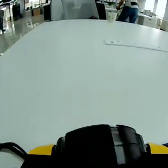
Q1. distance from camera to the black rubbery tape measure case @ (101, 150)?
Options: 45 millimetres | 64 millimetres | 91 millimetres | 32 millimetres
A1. 64 millimetres

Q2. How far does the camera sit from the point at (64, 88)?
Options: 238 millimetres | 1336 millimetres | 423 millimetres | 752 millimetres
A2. 238 millimetres

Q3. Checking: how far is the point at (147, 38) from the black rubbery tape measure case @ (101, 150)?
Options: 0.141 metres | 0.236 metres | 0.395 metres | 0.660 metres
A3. 0.660 metres

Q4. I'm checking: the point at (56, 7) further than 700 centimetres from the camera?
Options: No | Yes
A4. No

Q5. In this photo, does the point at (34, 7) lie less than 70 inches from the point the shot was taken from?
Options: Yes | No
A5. No

